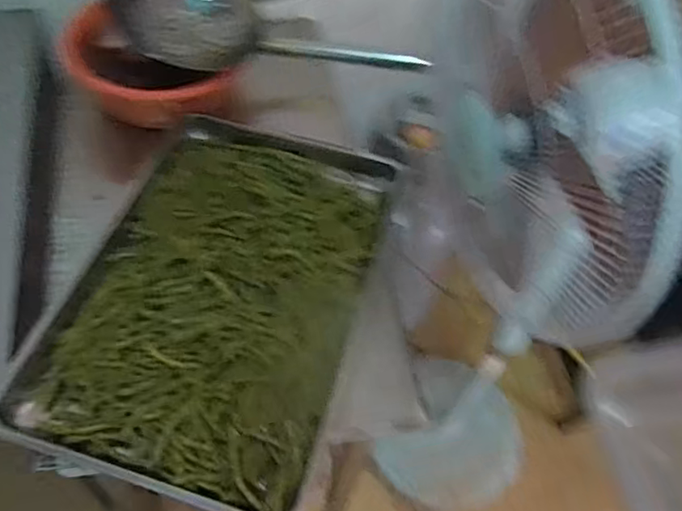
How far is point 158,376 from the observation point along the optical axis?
68.5 centimetres

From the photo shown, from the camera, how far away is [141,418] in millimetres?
658

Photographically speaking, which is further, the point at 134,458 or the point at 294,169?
the point at 294,169

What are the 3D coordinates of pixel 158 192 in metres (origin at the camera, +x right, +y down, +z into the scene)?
(-0.251, -0.085, 0.814)

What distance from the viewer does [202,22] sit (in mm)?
866

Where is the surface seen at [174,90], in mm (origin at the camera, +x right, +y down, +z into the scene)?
(-243, -236, 870)

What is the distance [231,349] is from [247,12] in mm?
494

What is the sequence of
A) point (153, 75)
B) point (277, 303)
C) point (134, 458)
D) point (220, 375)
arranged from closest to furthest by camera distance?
point (134, 458)
point (220, 375)
point (277, 303)
point (153, 75)

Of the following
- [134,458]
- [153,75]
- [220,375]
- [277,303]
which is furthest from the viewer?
[153,75]

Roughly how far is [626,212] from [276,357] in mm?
411

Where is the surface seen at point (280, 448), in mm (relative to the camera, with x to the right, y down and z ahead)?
(-69, 216, 657)

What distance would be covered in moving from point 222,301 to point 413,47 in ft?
1.987

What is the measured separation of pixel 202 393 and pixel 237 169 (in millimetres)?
340

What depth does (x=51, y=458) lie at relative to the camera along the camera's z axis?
2.009 ft

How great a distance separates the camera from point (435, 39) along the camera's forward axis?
1.078 metres

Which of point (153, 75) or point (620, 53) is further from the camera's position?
point (153, 75)

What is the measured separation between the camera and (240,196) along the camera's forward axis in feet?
2.772

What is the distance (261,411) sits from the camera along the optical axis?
68.7 centimetres

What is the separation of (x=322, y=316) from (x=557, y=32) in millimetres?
411

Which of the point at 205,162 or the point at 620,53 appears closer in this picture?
the point at 620,53

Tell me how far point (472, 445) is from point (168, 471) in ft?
2.738

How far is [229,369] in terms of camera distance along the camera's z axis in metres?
0.709

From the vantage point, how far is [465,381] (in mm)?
1298
